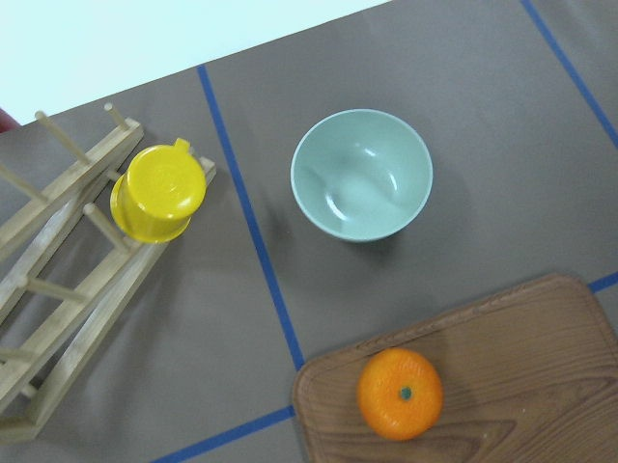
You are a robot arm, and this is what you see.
What would you say the width of the orange at (400, 395) is?
(A) 4.2 cm
(B) 6.9 cm
(C) 2.5 cm
(B)
is the yellow cup at (155, 198) over 10 cm wide
(A) No
(B) Yes
(A)
